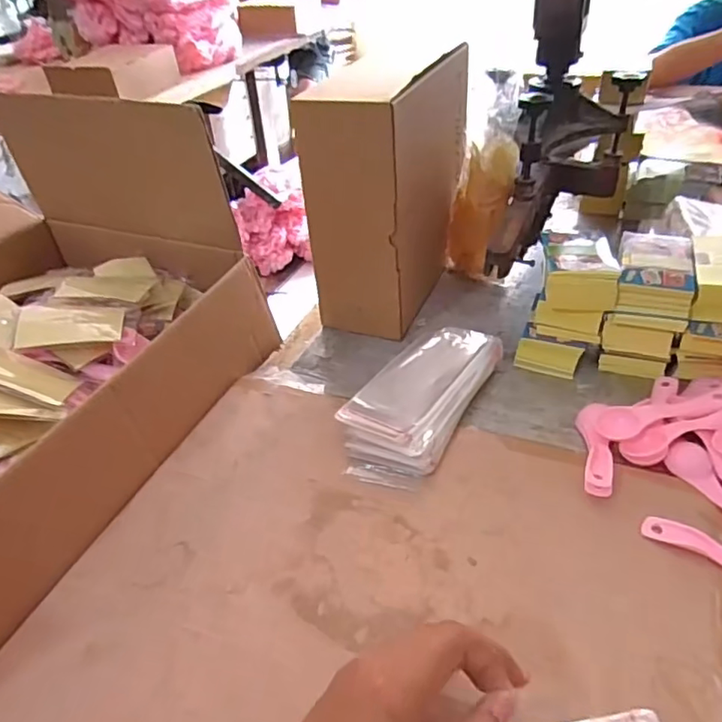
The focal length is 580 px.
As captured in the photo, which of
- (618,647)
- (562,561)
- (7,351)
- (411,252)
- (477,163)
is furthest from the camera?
(477,163)

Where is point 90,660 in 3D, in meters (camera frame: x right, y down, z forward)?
(-0.184, 0.204, 0.395)

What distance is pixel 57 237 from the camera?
792 mm

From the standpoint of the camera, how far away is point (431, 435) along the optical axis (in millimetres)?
498

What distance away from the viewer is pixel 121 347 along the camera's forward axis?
1.853ft

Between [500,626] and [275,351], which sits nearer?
[500,626]

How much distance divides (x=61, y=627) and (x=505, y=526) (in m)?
0.33

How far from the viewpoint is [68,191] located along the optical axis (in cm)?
79.3

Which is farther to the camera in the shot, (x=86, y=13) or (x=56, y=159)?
(x=86, y=13)

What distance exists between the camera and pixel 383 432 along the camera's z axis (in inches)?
19.76

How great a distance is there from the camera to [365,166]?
1.793 ft

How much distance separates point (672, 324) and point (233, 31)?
209.8 cm

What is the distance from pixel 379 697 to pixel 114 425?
1.044ft

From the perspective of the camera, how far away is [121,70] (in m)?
1.65

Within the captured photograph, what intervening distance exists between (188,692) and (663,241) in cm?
55.4

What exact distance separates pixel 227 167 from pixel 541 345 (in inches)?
92.04

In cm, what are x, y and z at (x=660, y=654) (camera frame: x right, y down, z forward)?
(18.7, 18.3, 36.2)

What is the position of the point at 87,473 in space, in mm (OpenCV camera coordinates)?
(-219, 90, 465)

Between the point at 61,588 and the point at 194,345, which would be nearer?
the point at 61,588

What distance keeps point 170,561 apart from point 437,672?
0.798 feet

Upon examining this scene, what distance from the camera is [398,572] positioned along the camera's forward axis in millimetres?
422

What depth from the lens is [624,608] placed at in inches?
15.22

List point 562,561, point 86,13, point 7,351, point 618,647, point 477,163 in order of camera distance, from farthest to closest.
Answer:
point 86,13
point 477,163
point 7,351
point 562,561
point 618,647
